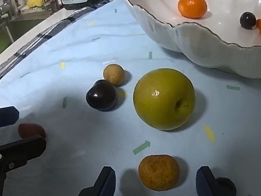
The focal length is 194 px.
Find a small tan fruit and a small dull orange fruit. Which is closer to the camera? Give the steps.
Small tan fruit: pixel (114, 74), depth ≈ 18.5 cm
Small dull orange fruit: pixel (158, 172), depth ≈ 11.8 cm
Compare the depths: 11.8 < 18.5
Answer: small dull orange fruit
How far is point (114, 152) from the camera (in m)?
0.15
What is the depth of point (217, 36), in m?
0.13
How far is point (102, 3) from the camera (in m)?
0.35
